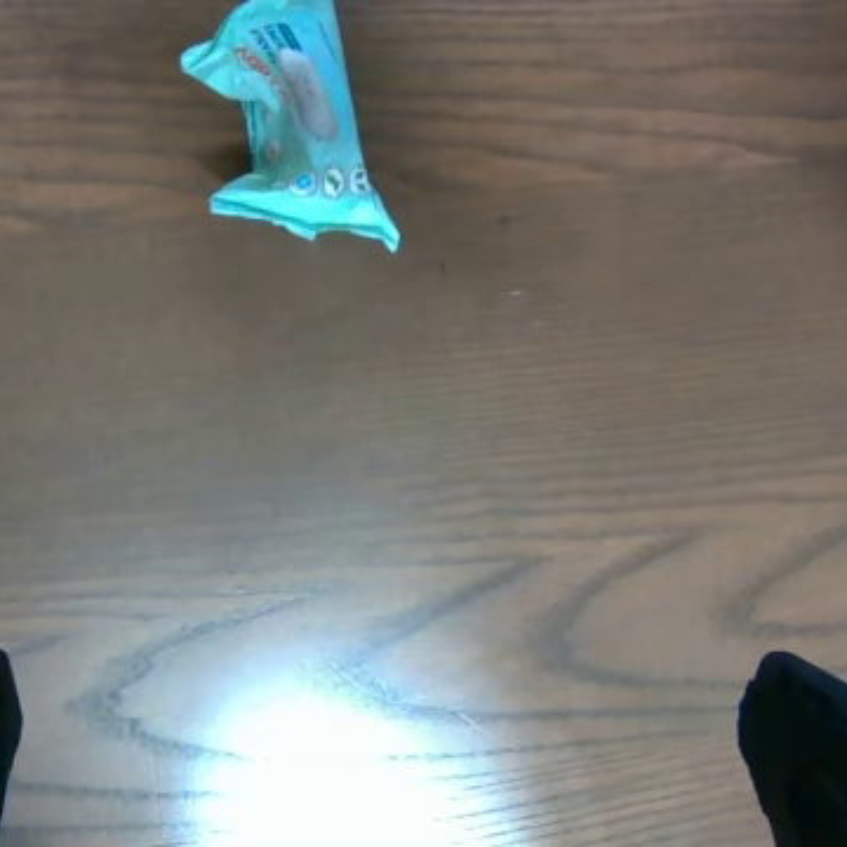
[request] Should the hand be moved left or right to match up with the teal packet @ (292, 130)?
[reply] left
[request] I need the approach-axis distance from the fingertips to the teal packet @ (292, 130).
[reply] 0.27 metres
